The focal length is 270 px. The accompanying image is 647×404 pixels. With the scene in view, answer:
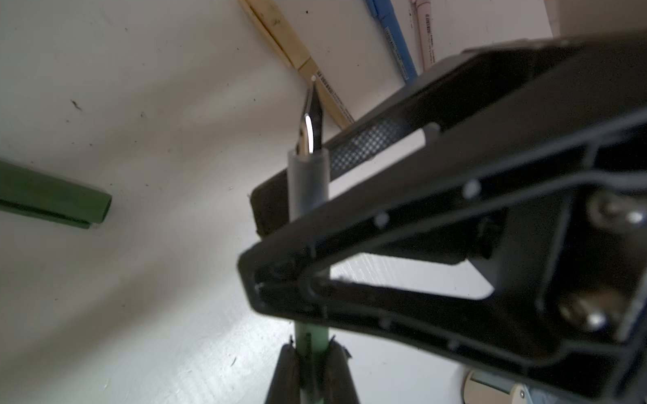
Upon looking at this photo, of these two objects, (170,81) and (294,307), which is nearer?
(294,307)

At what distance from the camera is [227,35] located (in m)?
0.16

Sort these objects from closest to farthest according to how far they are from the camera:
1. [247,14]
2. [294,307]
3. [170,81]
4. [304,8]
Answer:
[294,307] < [170,81] < [247,14] < [304,8]

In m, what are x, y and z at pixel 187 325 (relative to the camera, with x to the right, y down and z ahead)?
(-0.072, 0.061, 0.139)

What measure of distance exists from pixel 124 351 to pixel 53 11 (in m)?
0.15

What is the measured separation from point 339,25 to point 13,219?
218 mm

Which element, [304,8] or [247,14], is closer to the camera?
[247,14]

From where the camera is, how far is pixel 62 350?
0.11 metres

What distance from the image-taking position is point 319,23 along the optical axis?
19.8 centimetres

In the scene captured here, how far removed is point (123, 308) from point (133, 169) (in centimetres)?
6.3

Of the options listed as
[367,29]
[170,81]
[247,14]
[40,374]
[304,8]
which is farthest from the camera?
[367,29]

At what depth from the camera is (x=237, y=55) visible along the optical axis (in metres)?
0.16

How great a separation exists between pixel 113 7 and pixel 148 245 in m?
0.11

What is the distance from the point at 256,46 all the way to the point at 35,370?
187mm

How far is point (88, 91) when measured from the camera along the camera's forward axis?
123 millimetres

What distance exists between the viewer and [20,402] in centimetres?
10.4

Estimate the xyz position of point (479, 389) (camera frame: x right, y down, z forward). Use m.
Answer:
(0.140, 0.159, 0.250)

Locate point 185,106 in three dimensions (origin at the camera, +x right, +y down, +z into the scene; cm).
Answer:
(-7.6, -4.9, 14.5)

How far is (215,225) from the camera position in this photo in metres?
0.15

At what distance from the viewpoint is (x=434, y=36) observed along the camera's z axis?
274mm

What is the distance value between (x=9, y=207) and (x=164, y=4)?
116mm

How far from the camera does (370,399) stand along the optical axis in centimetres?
20.1

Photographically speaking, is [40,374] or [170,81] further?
[170,81]
